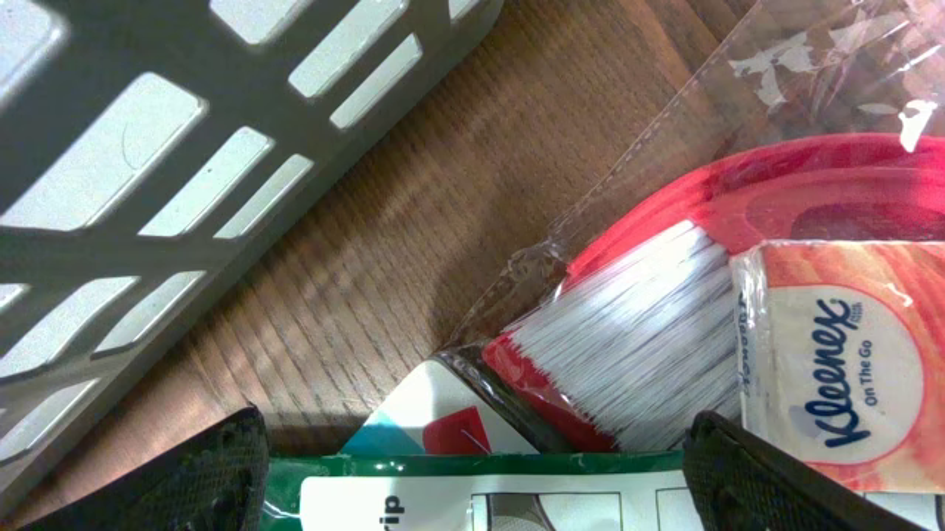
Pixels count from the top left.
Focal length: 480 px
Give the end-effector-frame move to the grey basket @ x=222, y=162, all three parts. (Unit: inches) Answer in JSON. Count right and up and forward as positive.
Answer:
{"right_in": -2, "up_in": 2, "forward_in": 1}
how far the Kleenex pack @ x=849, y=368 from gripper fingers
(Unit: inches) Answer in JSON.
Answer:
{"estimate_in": 3}
